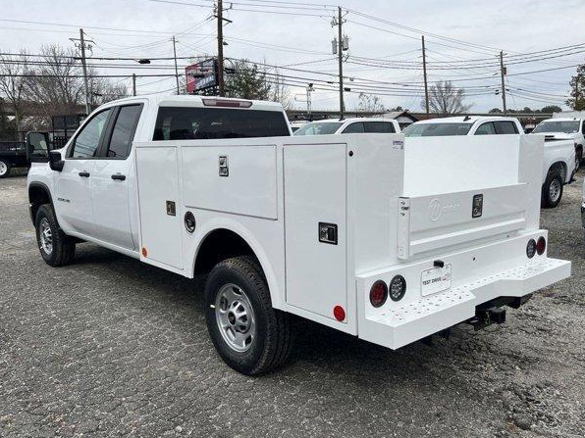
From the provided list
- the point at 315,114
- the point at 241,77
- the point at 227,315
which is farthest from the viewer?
the point at 315,114

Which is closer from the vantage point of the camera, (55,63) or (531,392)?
(531,392)

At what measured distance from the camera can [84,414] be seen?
3297 millimetres

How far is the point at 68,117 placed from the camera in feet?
81.6

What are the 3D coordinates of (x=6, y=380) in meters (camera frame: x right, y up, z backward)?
(-2.08, -1.18, -3.80)

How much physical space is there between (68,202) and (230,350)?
3479 millimetres

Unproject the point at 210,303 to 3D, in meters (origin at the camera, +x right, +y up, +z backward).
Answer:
(-0.62, -0.64, -3.92)

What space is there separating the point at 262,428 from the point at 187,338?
1.59 m

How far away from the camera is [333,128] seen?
13.3 meters

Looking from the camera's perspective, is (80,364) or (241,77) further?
(241,77)

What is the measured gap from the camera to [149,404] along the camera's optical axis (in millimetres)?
3402

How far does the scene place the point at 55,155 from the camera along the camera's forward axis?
625cm

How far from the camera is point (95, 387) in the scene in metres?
3.65

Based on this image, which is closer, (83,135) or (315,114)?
(83,135)

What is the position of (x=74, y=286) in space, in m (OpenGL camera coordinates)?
(-2.57, -0.80, -6.14)

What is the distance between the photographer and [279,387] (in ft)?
11.7

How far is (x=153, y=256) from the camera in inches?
181

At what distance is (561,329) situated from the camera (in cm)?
450

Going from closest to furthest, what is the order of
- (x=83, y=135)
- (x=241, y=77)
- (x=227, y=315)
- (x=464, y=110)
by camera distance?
1. (x=227, y=315)
2. (x=83, y=135)
3. (x=241, y=77)
4. (x=464, y=110)

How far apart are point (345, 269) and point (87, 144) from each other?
4.15 m

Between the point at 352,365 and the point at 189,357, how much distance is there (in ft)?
4.19

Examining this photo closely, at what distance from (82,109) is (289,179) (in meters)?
57.4

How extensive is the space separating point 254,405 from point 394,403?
0.90 m
